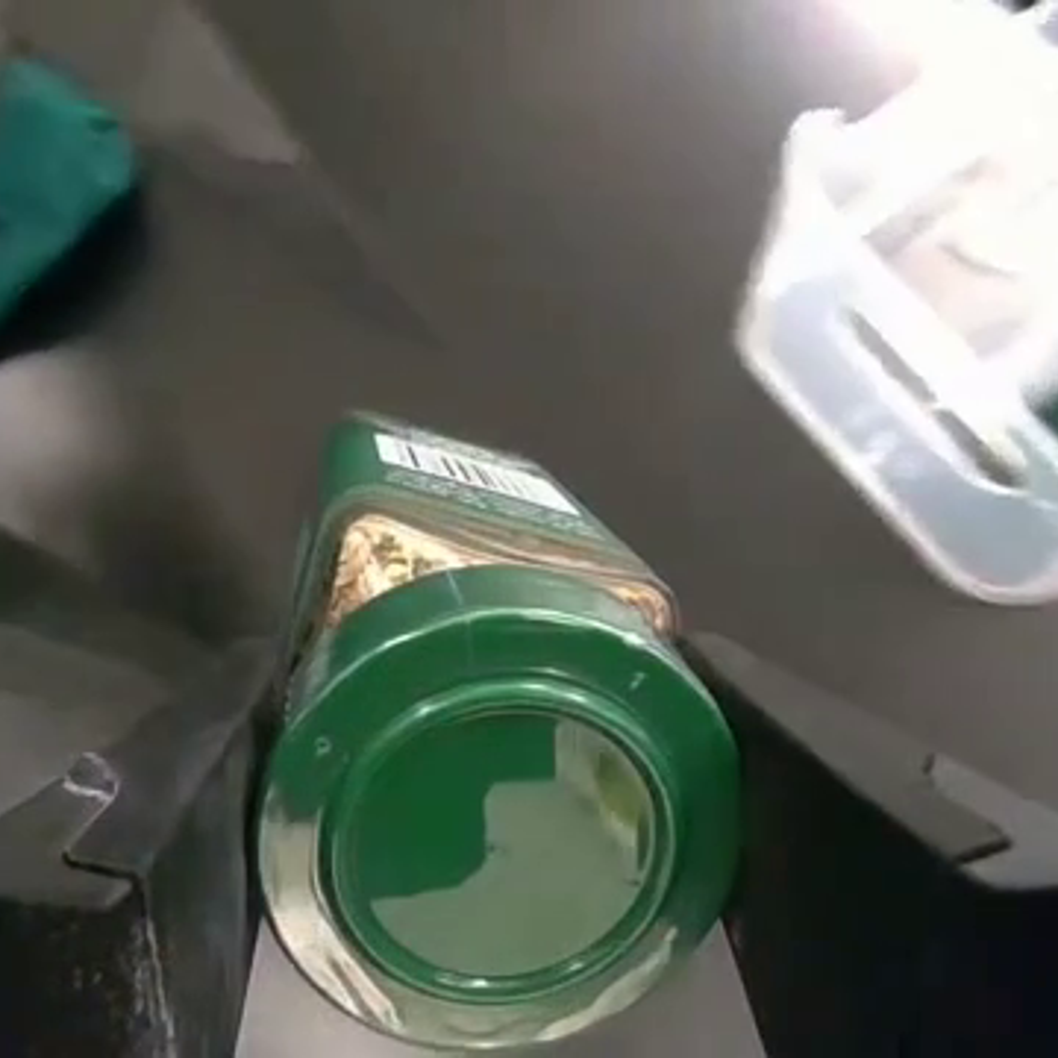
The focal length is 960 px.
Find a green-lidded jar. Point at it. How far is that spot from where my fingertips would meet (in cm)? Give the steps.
Where the fingertips would meet: at (500, 688), depth ≈ 10.9 cm
Green-lidded jar: at (501, 797), depth ≈ 8.4 cm
Forward = object depth - fingertip depth = 8.4 - 10.9 = -2.5 cm
Right of the fingertips ≈ -0.2 cm
Down from the fingertips ≈ 0.5 cm
Distance = √(forward² + right² + down²) = √((-2.5)² + (-0.2)² + 0.5²) = 2.6 cm
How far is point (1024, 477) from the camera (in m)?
0.215
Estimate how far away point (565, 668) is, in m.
0.083
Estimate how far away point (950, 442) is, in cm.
23.3
